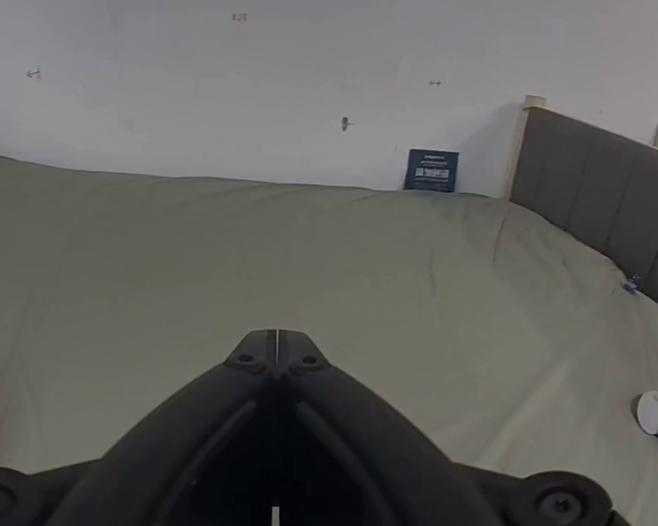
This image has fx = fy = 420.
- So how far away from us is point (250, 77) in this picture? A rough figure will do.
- 42 in.
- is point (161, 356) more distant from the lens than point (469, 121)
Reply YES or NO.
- NO.
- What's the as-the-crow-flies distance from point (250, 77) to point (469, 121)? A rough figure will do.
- 28 in.
